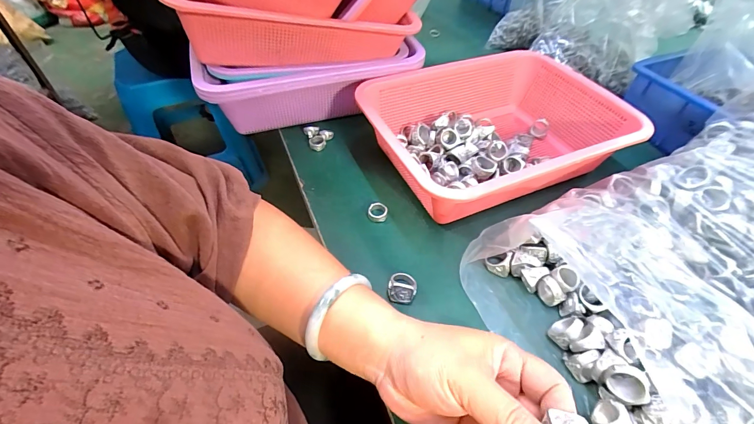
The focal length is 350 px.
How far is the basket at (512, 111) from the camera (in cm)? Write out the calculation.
Edges: (402, 179), (623, 100)
Physical size ≈ 29.6 cm
Apparent size = √((623 - 402)² + (179 - 100)²) = 235 px
Distance from the camera = focal length · physical size / apparent size = 350 · 29.6 / 235 = 44.1 cm
